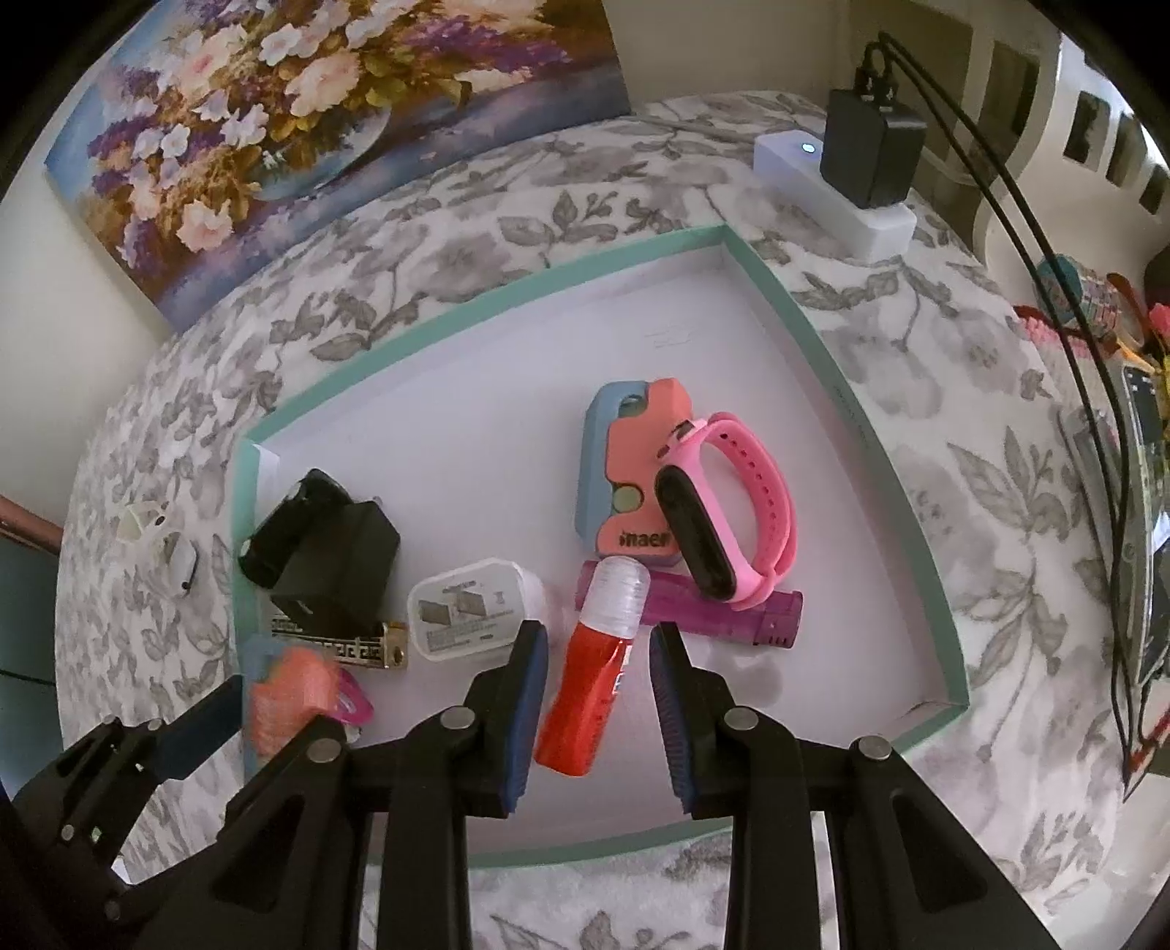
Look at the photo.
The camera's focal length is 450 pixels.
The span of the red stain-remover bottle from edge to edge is 18 millimeters.
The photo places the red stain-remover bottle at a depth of 136 millimeters.
